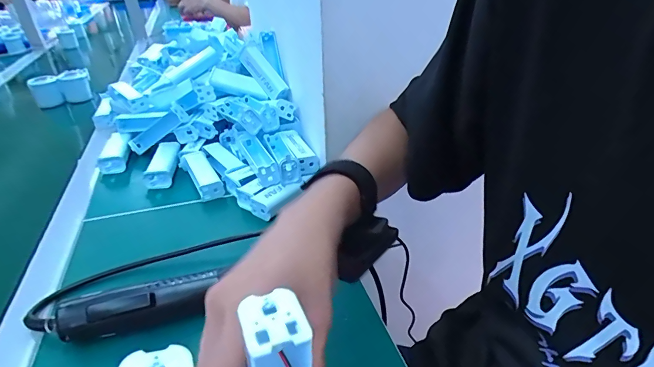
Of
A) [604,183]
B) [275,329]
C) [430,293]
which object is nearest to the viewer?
[275,329]

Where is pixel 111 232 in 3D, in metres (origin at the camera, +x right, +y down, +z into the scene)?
(-0.278, 0.063, 0.508)

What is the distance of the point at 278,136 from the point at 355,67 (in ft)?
0.504

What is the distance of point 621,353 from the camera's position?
9.32 inches

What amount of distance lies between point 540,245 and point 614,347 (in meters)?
0.071

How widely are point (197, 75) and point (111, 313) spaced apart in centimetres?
54.5

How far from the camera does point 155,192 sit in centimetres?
57.6

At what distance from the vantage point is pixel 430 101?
0.328 m

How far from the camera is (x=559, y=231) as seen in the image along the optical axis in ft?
0.845

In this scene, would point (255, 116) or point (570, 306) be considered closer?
point (570, 306)

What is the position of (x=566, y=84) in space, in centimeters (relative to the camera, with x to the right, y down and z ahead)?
(13.4, -5.6, 22.1)

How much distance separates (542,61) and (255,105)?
521 mm

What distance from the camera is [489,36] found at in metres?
0.260

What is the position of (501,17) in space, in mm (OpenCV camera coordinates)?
(108, -103, 245)

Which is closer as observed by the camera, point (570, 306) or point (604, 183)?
point (604, 183)

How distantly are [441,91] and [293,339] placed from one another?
0.237 m

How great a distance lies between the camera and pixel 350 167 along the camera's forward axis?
324mm

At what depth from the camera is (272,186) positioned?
20.41 inches

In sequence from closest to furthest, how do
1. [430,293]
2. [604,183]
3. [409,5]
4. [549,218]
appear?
[604,183]
[549,218]
[409,5]
[430,293]

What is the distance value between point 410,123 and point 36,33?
2.319 meters

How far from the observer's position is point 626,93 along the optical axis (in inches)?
7.72

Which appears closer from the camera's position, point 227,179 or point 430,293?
point 227,179

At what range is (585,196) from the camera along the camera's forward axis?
23.4 centimetres
